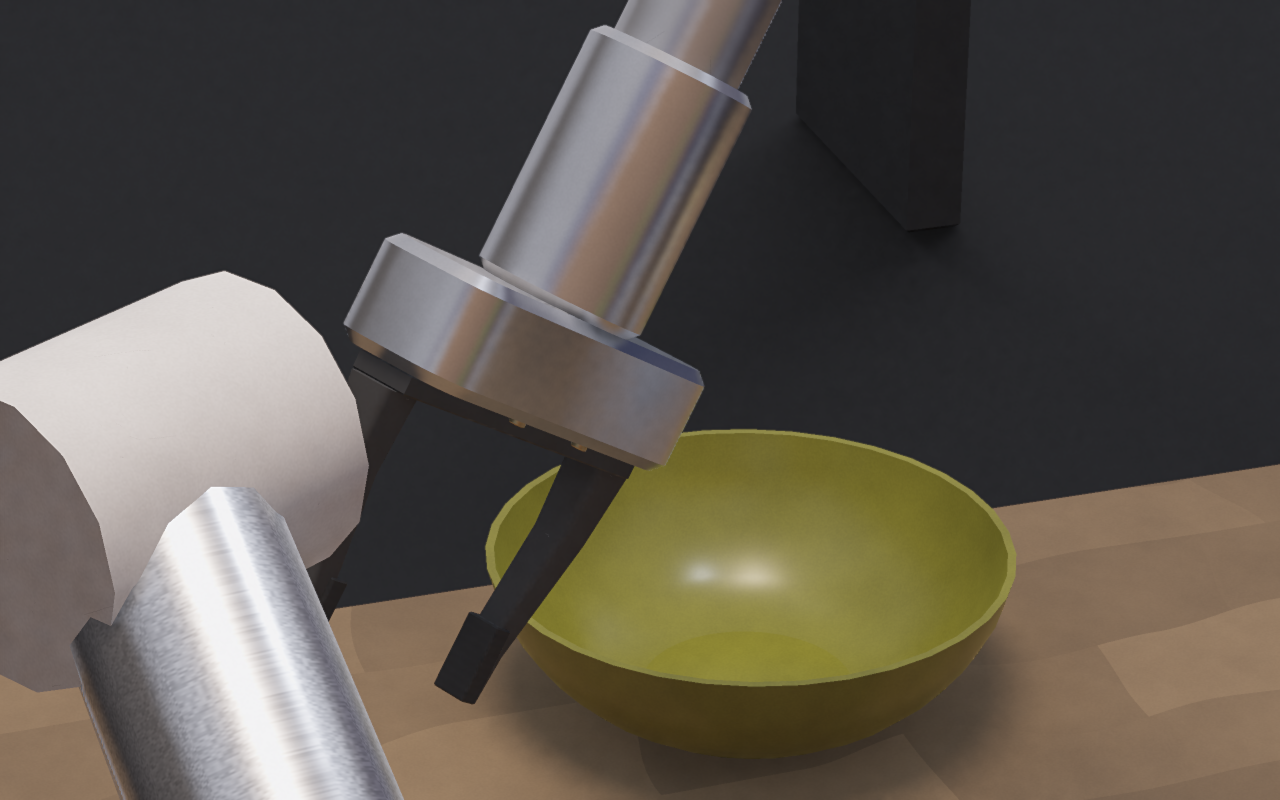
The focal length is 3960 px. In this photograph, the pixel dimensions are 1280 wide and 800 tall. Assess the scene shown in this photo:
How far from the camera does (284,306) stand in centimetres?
87.6

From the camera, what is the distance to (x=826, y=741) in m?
1.369

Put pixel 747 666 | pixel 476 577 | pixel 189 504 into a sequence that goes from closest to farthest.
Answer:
pixel 189 504 < pixel 747 666 < pixel 476 577

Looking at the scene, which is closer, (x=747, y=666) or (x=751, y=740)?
(x=751, y=740)

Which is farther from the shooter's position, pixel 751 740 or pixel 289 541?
pixel 751 740

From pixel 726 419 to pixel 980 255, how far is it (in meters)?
0.416

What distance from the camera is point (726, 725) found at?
1352 mm

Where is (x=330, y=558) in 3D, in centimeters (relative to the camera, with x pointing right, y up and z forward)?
(-8.7, -4.4, 111.0)

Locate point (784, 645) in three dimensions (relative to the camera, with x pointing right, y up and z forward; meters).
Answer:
(0.054, -0.091, 1.471)

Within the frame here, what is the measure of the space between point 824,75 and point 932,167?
0.738ft

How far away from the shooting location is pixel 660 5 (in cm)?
113.1

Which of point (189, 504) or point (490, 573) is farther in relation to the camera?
point (490, 573)

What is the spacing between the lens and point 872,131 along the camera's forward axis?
12.341 feet

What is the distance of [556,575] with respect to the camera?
3.934ft

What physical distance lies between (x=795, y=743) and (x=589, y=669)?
0.249 feet

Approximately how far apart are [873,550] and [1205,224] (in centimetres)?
230.5

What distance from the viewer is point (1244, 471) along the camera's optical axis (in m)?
1.607

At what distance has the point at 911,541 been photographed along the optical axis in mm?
1480

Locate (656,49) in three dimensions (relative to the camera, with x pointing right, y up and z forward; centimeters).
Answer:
(0.5, 10.0, 112.6)

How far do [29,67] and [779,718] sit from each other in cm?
283.7

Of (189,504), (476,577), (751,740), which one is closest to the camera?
(189,504)

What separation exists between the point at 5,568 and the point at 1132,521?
79.1cm

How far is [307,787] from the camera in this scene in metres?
0.806
